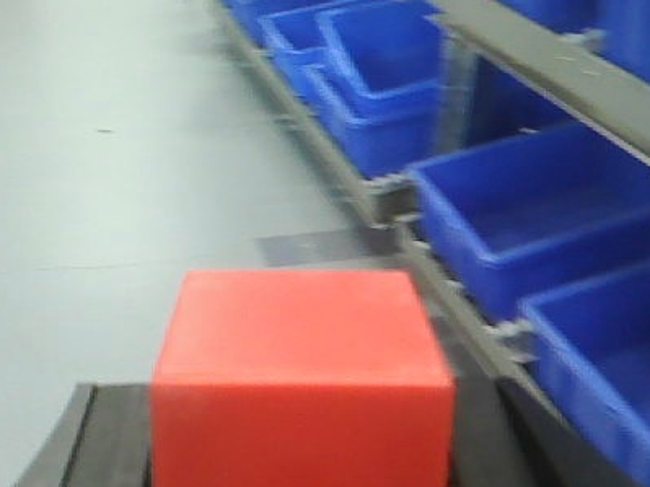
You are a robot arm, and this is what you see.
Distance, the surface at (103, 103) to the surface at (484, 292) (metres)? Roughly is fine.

1.8 m

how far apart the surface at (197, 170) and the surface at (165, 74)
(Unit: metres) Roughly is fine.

0.8 m

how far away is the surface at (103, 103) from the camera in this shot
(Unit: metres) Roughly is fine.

2.7 m

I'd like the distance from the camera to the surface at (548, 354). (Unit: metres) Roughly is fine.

1.2 m

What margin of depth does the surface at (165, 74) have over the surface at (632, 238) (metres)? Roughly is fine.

1.7 m

